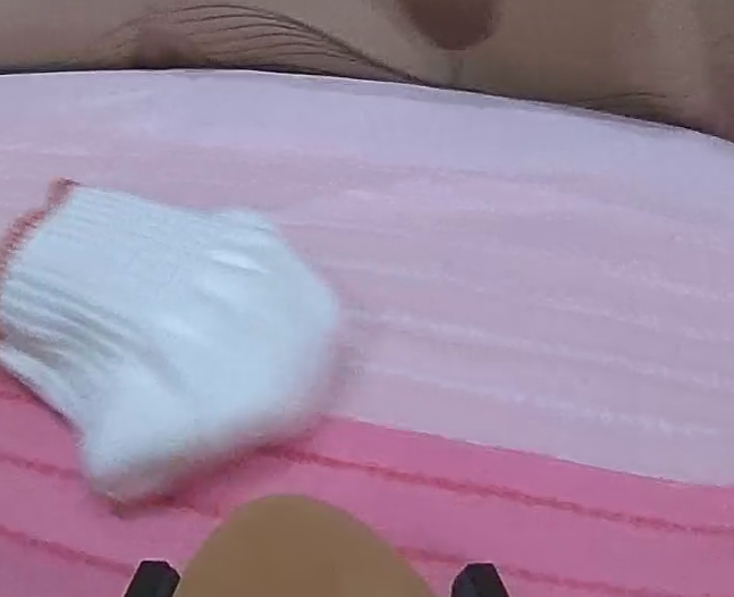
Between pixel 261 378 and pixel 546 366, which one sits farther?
pixel 546 366

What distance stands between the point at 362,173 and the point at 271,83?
3.70 inches

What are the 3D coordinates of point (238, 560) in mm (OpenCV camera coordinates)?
(-19, 40, 100)

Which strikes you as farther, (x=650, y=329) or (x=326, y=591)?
(x=650, y=329)

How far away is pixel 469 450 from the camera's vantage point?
0.168 meters

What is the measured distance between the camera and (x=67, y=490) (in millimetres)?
152

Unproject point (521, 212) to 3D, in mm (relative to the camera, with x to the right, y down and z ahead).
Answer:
(56, -32, 249)

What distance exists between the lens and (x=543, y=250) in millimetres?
234

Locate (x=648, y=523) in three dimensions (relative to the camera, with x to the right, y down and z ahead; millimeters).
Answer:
(69, 52, 153)

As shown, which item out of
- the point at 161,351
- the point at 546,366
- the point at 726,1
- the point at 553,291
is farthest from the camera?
the point at 726,1

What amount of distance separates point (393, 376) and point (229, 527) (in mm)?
87

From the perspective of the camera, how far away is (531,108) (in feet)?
1.021

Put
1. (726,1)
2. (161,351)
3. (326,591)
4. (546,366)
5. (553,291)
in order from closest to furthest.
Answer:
1. (326,591)
2. (161,351)
3. (546,366)
4. (553,291)
5. (726,1)

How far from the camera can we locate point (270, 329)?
0.161 m

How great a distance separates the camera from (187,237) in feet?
0.577

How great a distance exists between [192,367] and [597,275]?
139mm

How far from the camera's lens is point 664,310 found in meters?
0.214

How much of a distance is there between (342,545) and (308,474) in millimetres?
59

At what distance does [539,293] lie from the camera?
216mm

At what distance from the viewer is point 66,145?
0.285 meters

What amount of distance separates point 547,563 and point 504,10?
0.241m

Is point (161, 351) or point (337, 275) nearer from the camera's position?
point (161, 351)

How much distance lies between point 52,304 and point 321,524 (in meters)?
0.094
